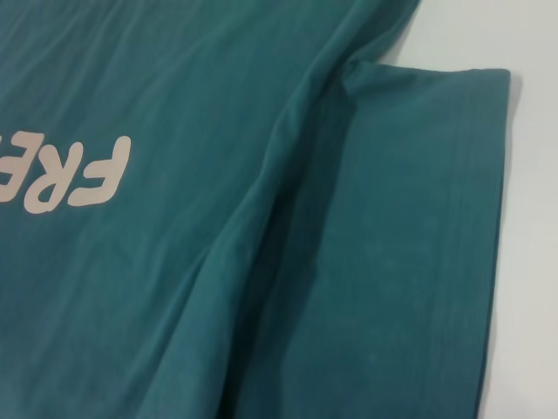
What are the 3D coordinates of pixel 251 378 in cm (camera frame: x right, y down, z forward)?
(-1.4, 7.0, 22.4)

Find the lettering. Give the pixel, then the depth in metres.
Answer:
(67,173), 0.330 metres

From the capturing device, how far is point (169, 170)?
300 mm

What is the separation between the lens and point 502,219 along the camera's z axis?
22.3 centimetres

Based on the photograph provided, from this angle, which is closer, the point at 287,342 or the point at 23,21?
the point at 287,342

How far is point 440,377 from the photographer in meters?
0.200

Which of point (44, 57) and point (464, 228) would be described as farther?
point (44, 57)

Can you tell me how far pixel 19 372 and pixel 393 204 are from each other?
20.2 cm

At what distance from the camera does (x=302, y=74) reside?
0.300 metres

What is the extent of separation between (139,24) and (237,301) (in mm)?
242

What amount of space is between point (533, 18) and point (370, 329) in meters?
0.177

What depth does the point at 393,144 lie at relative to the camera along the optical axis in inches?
10.15

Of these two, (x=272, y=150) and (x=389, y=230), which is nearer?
(x=389, y=230)

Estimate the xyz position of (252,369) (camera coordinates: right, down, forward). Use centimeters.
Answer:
(-1.4, 6.7, 22.6)

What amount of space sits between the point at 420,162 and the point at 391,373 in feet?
0.320

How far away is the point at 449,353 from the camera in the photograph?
0.203 m

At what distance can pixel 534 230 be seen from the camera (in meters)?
0.216

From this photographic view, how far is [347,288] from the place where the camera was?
22.9 centimetres
